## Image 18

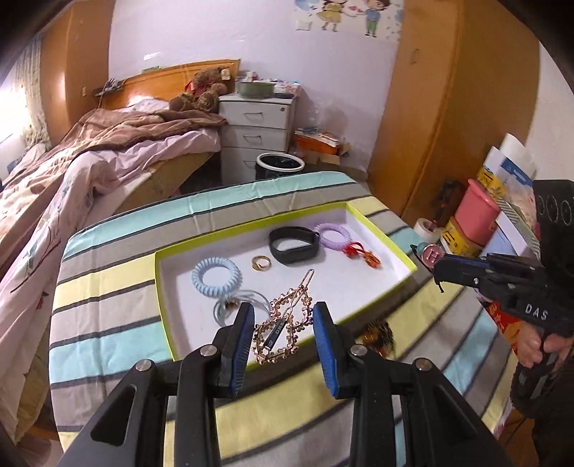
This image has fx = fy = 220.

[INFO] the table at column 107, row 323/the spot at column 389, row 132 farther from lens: the spot at column 389, row 132
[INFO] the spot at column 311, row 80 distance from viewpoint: 1180 mm
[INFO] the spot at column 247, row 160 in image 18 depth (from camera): 1215 mm
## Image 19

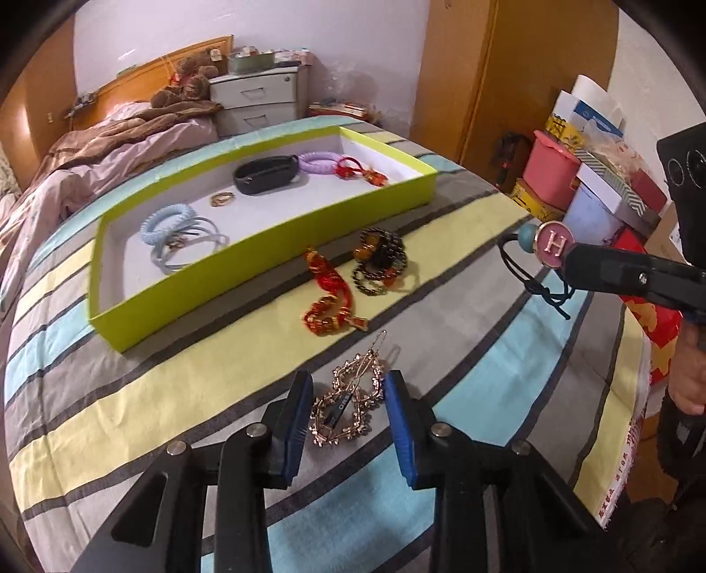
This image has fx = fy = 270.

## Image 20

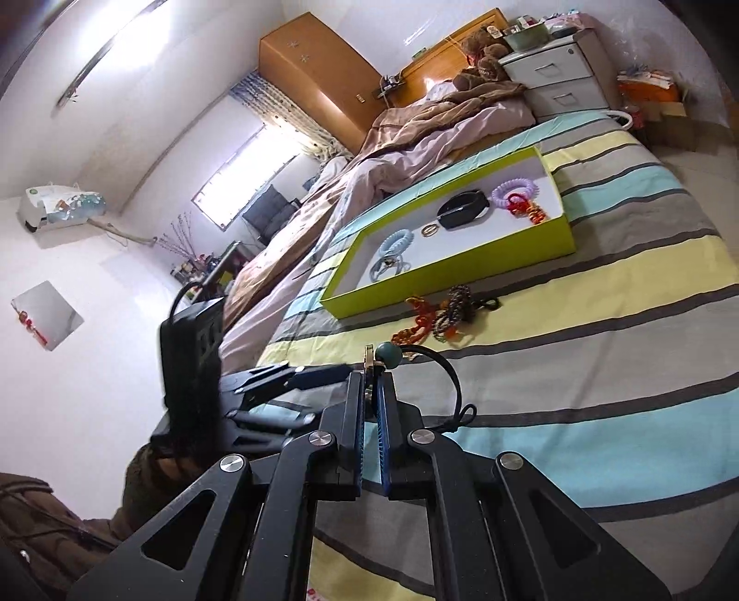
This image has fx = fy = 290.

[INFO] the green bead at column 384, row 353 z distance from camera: 127 mm
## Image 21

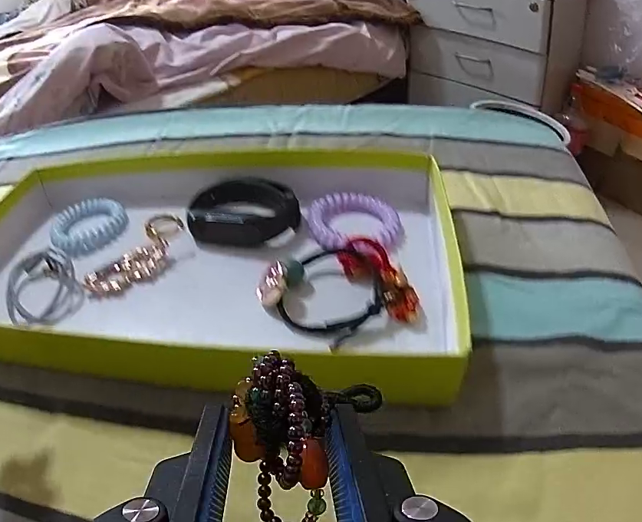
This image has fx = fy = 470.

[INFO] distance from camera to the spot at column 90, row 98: 735 mm
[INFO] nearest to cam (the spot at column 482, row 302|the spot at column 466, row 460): the spot at column 466, row 460
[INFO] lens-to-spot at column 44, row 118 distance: 643 mm
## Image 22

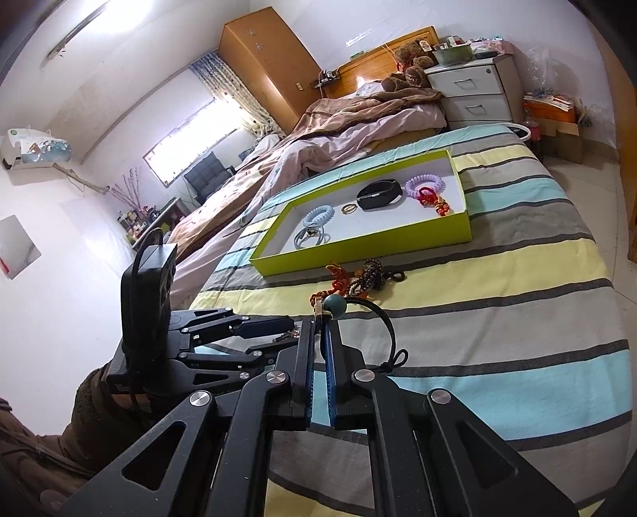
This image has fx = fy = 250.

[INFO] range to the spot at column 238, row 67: 2039 mm
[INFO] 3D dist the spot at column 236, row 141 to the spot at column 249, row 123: 275 mm
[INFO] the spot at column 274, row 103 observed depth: 2227 mm
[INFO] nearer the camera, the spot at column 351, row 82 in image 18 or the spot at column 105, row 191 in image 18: the spot at column 105, row 191 in image 18
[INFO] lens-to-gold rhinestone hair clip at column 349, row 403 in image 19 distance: 123 mm
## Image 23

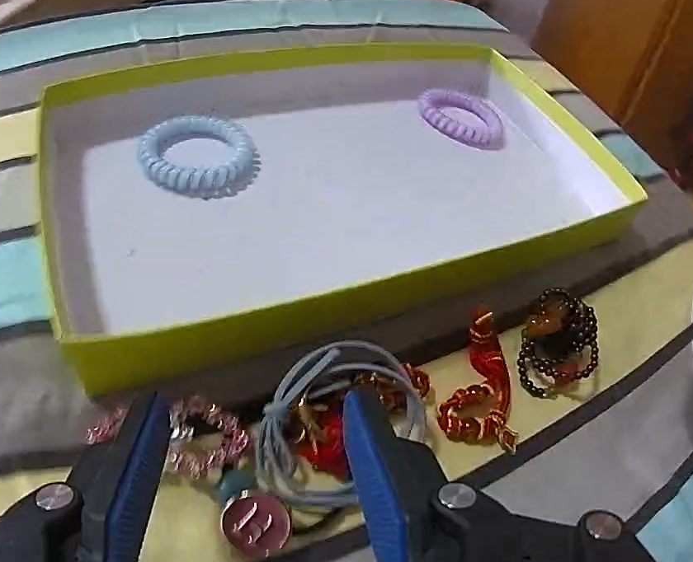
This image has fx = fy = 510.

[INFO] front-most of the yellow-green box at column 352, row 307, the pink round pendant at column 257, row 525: the pink round pendant
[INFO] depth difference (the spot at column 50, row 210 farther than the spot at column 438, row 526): 93 mm
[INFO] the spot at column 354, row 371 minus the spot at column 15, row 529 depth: 101 mm
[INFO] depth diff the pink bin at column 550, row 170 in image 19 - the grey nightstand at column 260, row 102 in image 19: -260 mm
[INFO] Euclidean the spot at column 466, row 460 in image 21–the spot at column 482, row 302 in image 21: 85 mm
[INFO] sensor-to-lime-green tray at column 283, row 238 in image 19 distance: 155 mm
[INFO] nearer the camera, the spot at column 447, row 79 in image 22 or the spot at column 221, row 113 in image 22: the spot at column 447, row 79 in image 22
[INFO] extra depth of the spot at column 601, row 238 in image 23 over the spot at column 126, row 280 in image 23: 65 mm
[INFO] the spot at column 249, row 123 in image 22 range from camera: 2563 mm
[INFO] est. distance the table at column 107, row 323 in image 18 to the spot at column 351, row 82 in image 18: 1713 mm
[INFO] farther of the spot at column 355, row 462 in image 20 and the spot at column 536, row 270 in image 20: the spot at column 536, row 270 in image 20
